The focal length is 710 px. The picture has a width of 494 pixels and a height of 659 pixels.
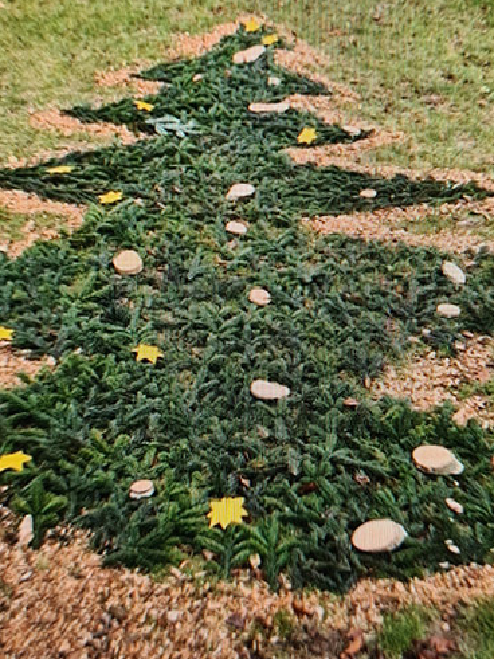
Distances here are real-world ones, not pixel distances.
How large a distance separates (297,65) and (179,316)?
101 inches

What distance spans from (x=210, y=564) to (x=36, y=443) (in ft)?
2.24

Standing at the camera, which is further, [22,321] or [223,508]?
[22,321]

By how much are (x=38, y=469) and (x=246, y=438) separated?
66 cm

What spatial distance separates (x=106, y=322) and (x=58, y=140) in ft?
5.16

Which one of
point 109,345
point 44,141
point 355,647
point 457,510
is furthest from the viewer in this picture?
point 44,141

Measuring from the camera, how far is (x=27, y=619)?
182 centimetres

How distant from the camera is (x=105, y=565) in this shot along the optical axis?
1949 millimetres

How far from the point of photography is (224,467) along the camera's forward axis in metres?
2.22

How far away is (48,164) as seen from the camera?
3678 millimetres

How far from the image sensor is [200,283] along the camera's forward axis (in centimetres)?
298

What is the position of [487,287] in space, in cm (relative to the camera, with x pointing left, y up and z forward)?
(-102, 18, 303)

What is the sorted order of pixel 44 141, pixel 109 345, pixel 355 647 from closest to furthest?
pixel 355 647, pixel 109 345, pixel 44 141

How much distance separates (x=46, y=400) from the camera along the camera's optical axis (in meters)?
2.38

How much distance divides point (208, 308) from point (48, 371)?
68cm

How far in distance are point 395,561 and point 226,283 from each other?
1.38 metres

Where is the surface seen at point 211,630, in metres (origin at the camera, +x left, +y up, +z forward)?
(0.09, -0.78, 1.83)

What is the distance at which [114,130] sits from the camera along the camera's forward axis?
13.1 feet

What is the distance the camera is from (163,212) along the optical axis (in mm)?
3386

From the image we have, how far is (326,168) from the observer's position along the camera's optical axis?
377 centimetres

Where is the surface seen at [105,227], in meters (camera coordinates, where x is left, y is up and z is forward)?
(0.64, 0.46, 3.24)

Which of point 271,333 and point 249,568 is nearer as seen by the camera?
point 249,568

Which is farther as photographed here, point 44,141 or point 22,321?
point 44,141
